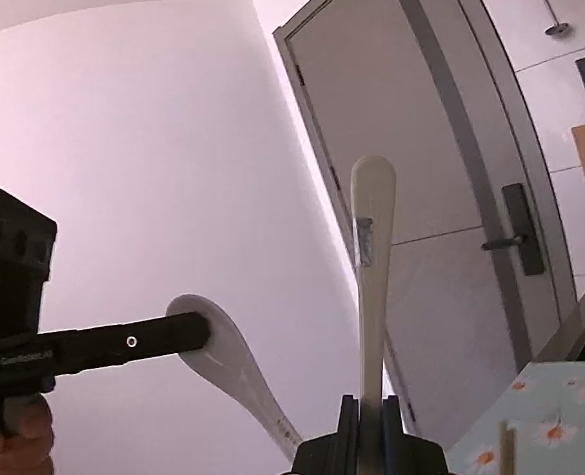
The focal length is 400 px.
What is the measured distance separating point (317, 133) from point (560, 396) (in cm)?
141.0

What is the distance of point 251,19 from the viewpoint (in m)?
1.71

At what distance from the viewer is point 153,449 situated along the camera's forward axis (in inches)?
47.19

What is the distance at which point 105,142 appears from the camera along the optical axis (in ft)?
4.33

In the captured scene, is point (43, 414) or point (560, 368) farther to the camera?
point (560, 368)

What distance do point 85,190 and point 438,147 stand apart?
1.20 metres

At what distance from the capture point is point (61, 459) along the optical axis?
1.03 meters

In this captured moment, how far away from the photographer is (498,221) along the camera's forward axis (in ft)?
3.60

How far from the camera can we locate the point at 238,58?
1647mm

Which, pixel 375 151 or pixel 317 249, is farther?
pixel 317 249

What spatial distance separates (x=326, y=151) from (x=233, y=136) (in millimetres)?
390

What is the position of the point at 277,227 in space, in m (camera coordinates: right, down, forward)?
(-0.060, -0.040, 1.602)

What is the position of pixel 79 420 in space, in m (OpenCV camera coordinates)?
(-0.753, 0.561, 1.098)

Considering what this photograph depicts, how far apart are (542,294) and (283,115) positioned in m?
1.27

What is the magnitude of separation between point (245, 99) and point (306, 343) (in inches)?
41.74

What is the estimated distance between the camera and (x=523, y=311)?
108.1 cm

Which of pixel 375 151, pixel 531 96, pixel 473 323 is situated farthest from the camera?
pixel 375 151

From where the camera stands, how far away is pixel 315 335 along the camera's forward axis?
5.235ft

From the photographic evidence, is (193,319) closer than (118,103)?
Yes

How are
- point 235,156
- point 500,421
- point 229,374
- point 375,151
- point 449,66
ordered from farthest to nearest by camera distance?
1. point 235,156
2. point 375,151
3. point 449,66
4. point 500,421
5. point 229,374

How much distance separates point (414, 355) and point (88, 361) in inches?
61.54

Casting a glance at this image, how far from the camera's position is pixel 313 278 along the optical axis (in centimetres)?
164.1

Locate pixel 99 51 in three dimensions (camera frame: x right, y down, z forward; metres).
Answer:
(-0.804, -0.779, 1.344)
